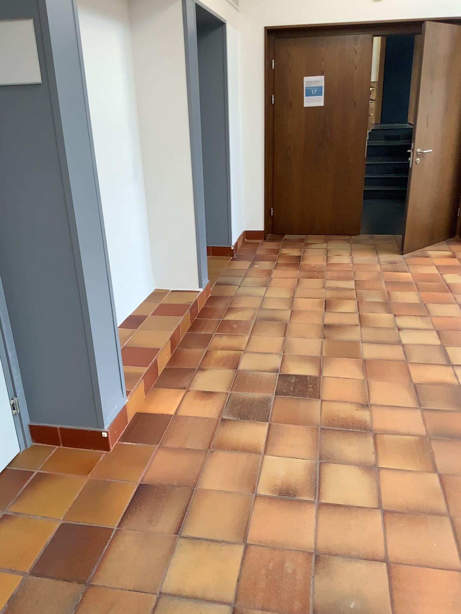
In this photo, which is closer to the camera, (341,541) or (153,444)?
(341,541)

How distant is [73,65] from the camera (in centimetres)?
194

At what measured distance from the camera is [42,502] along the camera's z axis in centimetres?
209

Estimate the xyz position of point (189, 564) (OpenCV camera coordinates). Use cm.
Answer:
(-14, 90, 180)

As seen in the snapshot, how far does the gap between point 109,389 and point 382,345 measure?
180cm

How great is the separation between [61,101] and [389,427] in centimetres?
203

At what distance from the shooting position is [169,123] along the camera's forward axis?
365 cm

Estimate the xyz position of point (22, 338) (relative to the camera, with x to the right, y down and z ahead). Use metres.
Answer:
(-0.93, 0.14, 2.29)

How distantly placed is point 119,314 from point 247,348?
93 centimetres

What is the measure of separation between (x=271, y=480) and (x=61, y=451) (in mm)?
980

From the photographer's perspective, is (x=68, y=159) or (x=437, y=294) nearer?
(x=68, y=159)

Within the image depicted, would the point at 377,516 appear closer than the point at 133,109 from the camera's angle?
Yes

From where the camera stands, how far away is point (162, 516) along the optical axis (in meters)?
2.00

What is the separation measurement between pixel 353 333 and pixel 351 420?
105cm

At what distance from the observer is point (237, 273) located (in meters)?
4.81

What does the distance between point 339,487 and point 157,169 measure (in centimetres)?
259

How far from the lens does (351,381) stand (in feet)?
9.58

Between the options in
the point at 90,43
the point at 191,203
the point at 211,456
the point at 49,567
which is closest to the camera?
the point at 49,567

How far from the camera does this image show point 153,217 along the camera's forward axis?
12.7 ft

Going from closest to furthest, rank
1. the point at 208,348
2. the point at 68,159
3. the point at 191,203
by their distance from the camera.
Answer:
the point at 68,159 → the point at 208,348 → the point at 191,203

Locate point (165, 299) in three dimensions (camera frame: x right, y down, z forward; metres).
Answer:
(-0.50, -0.06, 3.96)

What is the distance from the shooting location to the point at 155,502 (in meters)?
2.08

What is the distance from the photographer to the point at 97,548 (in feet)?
6.13
